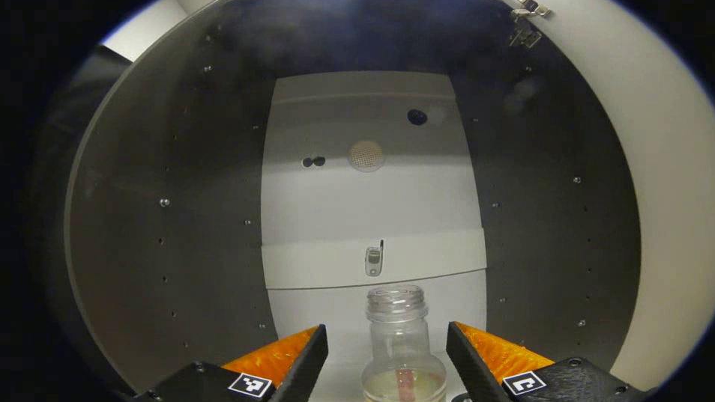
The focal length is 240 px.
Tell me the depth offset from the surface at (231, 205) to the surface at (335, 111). ~0.138 metres
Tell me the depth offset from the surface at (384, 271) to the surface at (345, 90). ~0.089 metres
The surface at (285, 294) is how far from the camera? ~0.307 metres
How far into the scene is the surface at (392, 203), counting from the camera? ~0.339 metres
